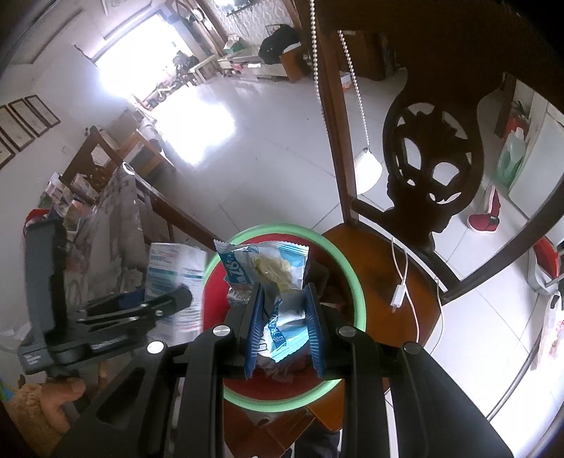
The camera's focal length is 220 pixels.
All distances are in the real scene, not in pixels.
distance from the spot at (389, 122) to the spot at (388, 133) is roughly 2 cm
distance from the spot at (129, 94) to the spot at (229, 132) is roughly 344 cm
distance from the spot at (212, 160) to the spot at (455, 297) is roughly 185 cm
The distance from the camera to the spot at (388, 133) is 27 cm.
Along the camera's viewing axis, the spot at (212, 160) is 170 cm out.
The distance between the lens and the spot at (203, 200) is 149 cm.
